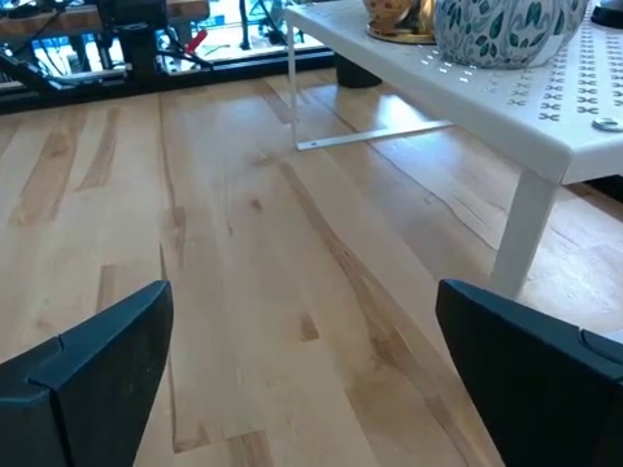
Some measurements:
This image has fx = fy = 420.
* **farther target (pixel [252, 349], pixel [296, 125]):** pixel [296, 125]
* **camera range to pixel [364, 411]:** 209 millimetres
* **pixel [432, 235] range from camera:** 323 millimetres
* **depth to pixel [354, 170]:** 405 millimetres
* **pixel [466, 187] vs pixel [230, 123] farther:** pixel [230, 123]
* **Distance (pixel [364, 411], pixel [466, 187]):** 237 millimetres
